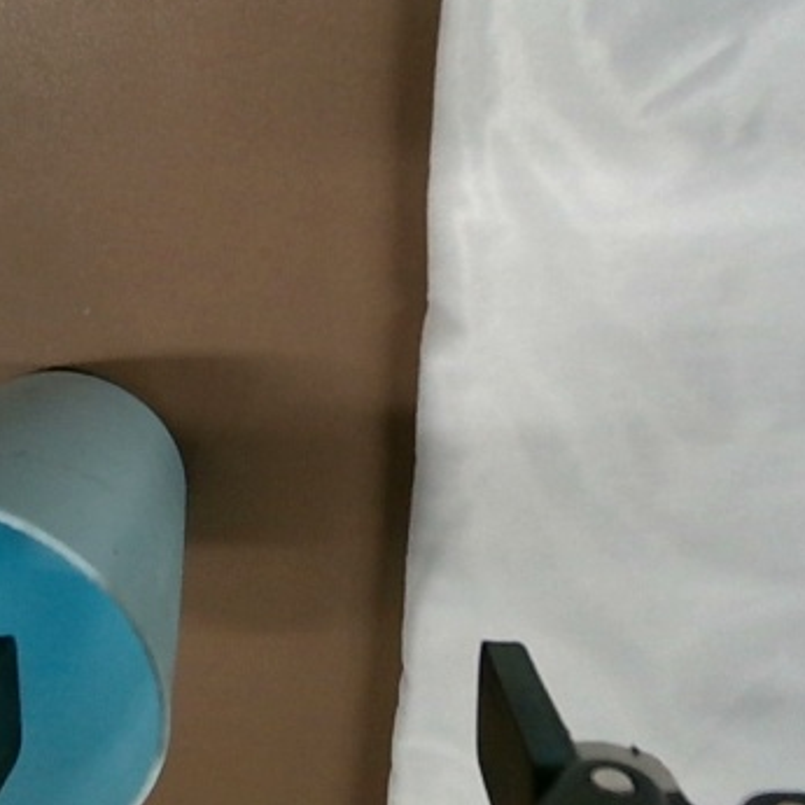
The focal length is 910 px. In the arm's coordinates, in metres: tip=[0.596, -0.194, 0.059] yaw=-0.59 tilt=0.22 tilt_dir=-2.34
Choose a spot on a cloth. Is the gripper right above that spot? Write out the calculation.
Cloth: at (729, 472)
Spot straight below the gripper: (272, 535)
Gap right in the picture ≈ 0.108 m
Gap up in the picture ≈ 0.020 m
Picture right, in the arm's axes = (cos(yaw), sin(yaw)) = (cos(-0.59), sin(-0.59)) = (0.831, -0.556)
Picture up, in the arm's axes = (-sin(yaw), cos(yaw)) = (0.556, 0.831)
Move = gap right * picture right + gap up * picture up = 0.108 * (0.831, -0.556) + 0.020 * (0.556, 0.831) = (0.101, -0.043) m
Target = tip + move = (0.596, -0.194) + (0.101, -0.043) = (0.697, -0.237) m
Length of the move = sqrt(0.101^2 + (-0.043)^2) = 0.110 m
Lined up (within 0.02 m)? 0.110 >= 0.02, so no
